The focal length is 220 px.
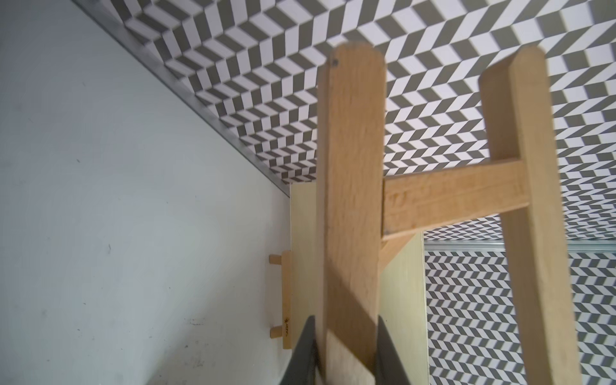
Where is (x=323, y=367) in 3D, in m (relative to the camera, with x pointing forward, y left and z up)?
(0.069, -0.002, -0.051)

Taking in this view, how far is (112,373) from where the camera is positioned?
25.5 cm

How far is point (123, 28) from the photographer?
291 mm

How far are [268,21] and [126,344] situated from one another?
1.367 ft

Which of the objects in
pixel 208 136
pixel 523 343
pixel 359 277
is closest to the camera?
pixel 359 277

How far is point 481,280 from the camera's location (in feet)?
2.654

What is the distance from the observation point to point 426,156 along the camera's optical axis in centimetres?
44.3

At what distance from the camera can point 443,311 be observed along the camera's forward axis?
862 mm

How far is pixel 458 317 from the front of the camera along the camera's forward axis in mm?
832

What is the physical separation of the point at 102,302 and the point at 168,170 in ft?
0.581

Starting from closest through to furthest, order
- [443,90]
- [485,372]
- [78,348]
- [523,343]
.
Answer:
1. [523,343]
2. [78,348]
3. [443,90]
4. [485,372]

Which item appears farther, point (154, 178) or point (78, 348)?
point (154, 178)

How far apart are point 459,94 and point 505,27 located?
0.282ft

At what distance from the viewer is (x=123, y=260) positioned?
10.79 inches

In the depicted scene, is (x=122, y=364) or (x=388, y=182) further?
(x=122, y=364)

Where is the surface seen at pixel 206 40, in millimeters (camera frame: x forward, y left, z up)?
(295, 150, 199)

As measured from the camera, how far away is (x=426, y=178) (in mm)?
81

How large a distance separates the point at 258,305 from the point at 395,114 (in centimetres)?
48.9

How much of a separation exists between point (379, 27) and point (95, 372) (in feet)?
1.618

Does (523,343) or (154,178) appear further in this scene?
(154,178)

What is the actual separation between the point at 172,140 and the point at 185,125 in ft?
0.135

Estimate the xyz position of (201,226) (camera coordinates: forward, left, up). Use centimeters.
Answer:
(38.2, 20.2, -5.2)

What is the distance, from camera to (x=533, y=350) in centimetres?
10.4
